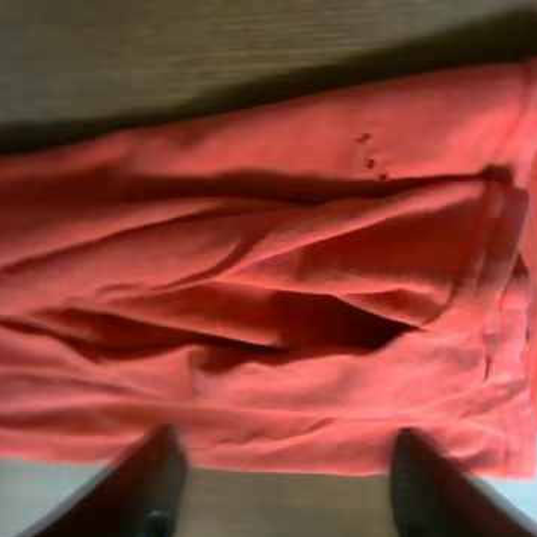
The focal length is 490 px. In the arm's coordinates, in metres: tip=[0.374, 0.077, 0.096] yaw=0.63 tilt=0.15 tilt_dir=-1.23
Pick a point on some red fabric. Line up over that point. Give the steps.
Red fabric: pixel (274, 277)
Going straight down, the gripper lands at: (296, 246)
Error right in the image: about -0.008 m
Error up in the image: about -0.014 m
Image right, in the arm's axes = (cos(yaw), sin(yaw)) = (cos(0.63), sin(0.63)) = (0.808, 0.589)
Image up, in the arm's axes = (-sin(yaw), cos(yaw)) = (-0.589, 0.808)
Move = error right * image right + error up * image up = -0.008 * (0.808, 0.589) + (-0.014) * (-0.589, 0.808) = (0.002, -0.016) m
Target = tip + move = (0.374, 0.077) + (0.002, -0.016) = (0.376, 0.061) m
Length of the move = sqrt(0.002^2 + (-0.016)^2) = 0.016 m
Lined up already (within 0.02 m)? 0.016 < 0.02, so yes
